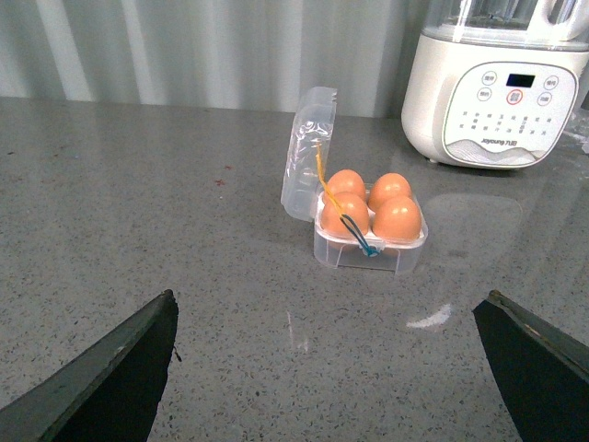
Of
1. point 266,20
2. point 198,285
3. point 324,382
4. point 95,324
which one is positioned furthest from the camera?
point 266,20

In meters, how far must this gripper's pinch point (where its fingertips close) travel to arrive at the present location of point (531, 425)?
0.054

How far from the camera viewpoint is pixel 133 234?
1.177 ft

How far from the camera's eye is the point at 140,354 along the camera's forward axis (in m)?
0.079

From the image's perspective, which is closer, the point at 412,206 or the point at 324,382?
the point at 324,382

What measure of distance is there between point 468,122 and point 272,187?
0.270 meters

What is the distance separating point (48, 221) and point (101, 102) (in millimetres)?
473

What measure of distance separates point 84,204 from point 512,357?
426 mm

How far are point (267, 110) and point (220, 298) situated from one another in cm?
54.5

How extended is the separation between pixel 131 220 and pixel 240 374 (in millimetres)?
221

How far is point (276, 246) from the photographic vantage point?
1.161 feet

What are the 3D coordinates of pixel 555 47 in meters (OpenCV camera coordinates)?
(0.311, -0.213, 0.433)

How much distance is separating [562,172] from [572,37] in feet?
0.622

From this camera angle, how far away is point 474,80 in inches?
17.79

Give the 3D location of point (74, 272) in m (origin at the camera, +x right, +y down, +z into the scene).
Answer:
(-0.186, 0.038, 0.308)

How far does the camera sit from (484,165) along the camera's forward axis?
0.501m

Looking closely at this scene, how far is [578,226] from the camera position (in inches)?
16.39

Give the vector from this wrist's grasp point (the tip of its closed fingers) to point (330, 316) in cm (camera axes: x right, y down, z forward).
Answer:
(1.9, 4.7, 18.0)

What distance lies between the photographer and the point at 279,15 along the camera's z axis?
26.23 inches

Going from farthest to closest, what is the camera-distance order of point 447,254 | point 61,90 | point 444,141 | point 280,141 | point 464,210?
1. point 61,90
2. point 280,141
3. point 444,141
4. point 464,210
5. point 447,254

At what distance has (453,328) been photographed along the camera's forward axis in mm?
277

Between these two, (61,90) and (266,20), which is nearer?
(266,20)

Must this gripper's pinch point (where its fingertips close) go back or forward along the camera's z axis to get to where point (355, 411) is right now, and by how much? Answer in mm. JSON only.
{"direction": "forward", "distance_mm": 117}

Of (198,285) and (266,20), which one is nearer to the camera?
(198,285)

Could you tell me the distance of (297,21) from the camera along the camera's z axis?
26.41 inches

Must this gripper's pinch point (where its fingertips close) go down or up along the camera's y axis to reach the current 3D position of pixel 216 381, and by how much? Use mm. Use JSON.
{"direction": "down", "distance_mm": 76}

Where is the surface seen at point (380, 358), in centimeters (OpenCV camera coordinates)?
(5.9, 9.0, 25.1)
